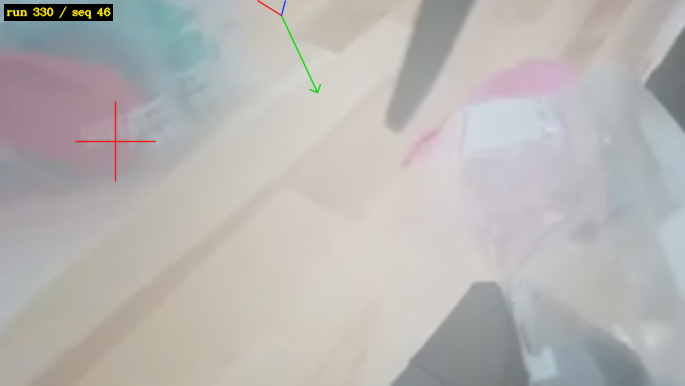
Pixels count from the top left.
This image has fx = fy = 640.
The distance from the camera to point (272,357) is 25.3 cm.
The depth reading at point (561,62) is 39.0 cm.
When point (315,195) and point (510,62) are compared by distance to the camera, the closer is point (315,195).
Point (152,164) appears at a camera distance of 32.3 cm.
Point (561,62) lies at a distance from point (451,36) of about 29.9 cm.
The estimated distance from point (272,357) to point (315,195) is 8.9 cm.
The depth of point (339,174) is 32.4 cm.
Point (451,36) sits 12.1 cm from the camera.
